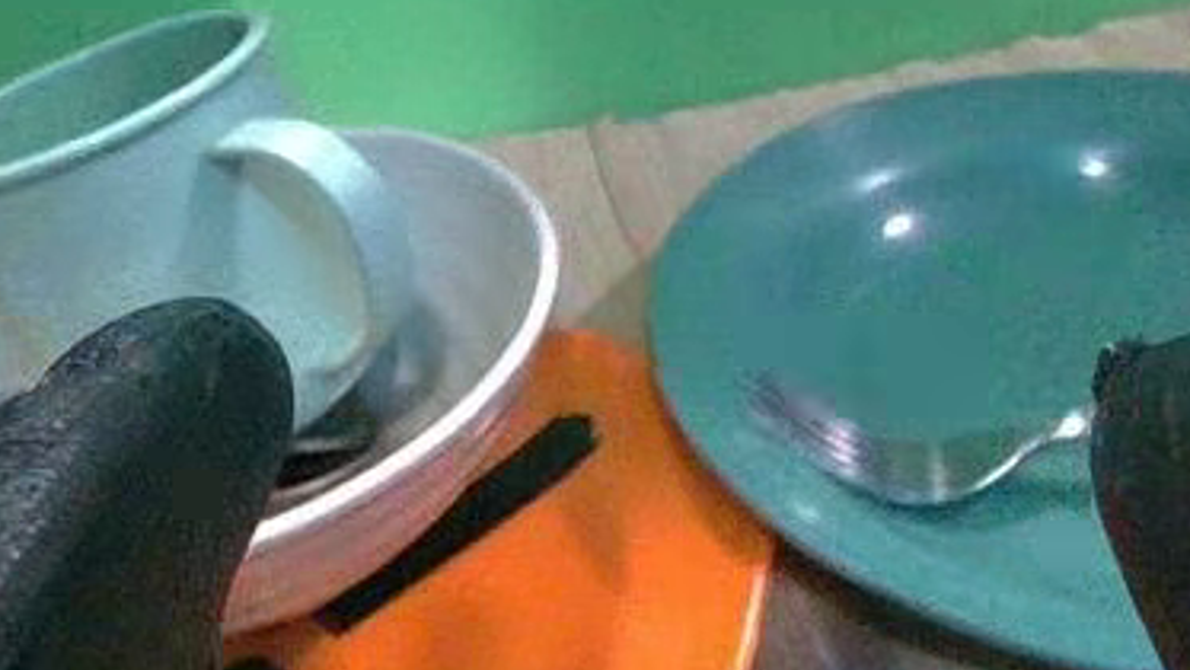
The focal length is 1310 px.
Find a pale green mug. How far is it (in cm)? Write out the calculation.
Location: (145, 170)
Opposite edges: (22, 348), (321, 125)
Apparent span = √((321 - 22)² + (348 - 125)²) = 373 px
True span ≈ 7.1 cm
Depth = focal length · true span / apparent span = 1310 · 7.1 / 373 = 24.9 cm
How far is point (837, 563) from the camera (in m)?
0.251
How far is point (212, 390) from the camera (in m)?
0.086
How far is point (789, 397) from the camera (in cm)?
30.7
